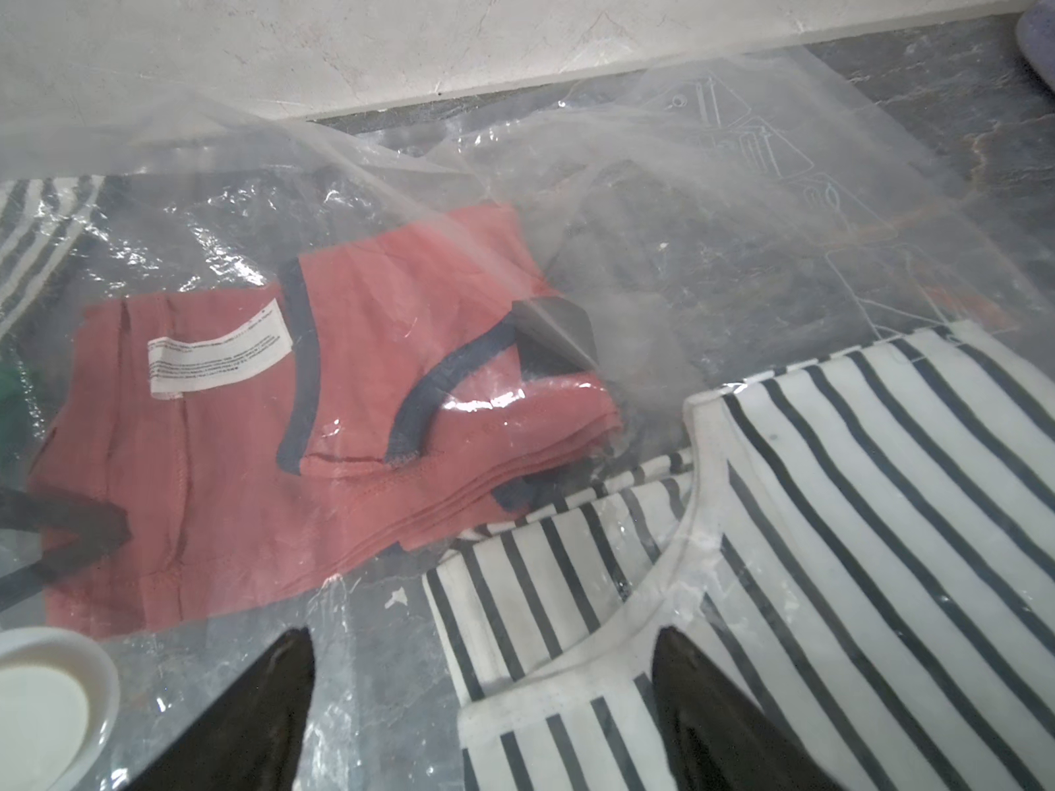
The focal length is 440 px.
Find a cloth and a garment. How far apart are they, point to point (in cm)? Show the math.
Cloth: at (298, 468), depth ≈ 22.9 cm
Garment: at (901, 561), depth ≈ 17.3 cm
Difference in the image plane ≈ 26.2 cm
Depth difference = 22.9 - 17.3 = 5.6 cm
Straight-line distance = sqrt(difference in the image plane^2 + depth difference^2) = sqrt(26.2^2 + 5.6^2) = 26.8 cm
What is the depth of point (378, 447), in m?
0.226
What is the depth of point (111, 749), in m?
0.200
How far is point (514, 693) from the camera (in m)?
0.179
